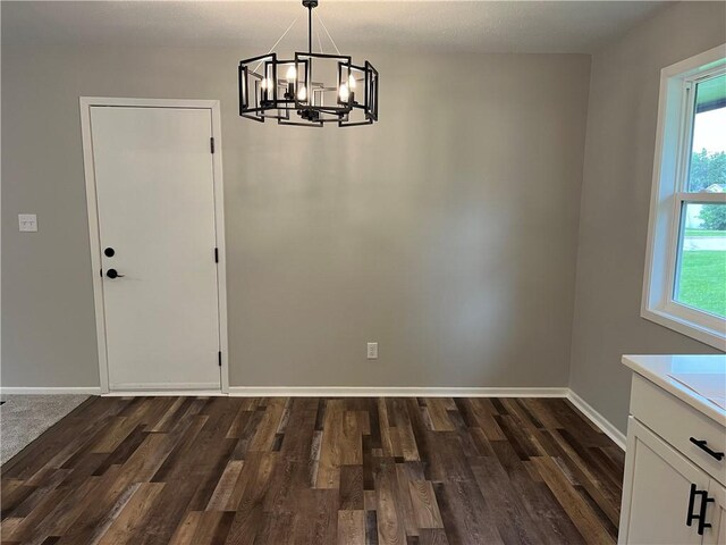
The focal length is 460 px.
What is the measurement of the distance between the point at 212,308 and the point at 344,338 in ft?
3.29

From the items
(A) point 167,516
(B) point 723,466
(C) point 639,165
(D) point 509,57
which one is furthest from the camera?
(D) point 509,57

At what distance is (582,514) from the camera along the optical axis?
2.18 meters

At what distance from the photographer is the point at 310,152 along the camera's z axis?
3.25 meters

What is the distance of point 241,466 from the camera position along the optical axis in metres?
2.58

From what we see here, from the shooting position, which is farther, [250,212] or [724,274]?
[250,212]

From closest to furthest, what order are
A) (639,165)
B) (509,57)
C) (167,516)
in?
(167,516)
(639,165)
(509,57)

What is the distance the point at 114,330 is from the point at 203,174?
4.43 ft

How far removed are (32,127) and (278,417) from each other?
8.61ft

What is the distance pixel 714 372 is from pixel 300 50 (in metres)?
2.94

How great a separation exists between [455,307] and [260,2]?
2309mm

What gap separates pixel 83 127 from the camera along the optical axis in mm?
3199

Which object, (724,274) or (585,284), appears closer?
(724,274)

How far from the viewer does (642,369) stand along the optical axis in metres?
1.49

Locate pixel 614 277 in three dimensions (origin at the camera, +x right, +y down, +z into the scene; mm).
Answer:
(1578, 32, 2902)

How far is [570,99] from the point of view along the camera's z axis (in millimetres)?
3234

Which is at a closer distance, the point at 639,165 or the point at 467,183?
the point at 639,165

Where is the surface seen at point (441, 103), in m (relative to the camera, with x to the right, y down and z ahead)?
(0.55, -1.18, 3.24)

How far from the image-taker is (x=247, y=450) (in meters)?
2.75

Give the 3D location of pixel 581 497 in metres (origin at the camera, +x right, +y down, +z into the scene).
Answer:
(1.09, 1.12, 2.31)

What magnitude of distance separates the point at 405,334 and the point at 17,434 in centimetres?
261

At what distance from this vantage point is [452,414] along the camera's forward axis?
10.6 ft

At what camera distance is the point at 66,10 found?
2.55 metres
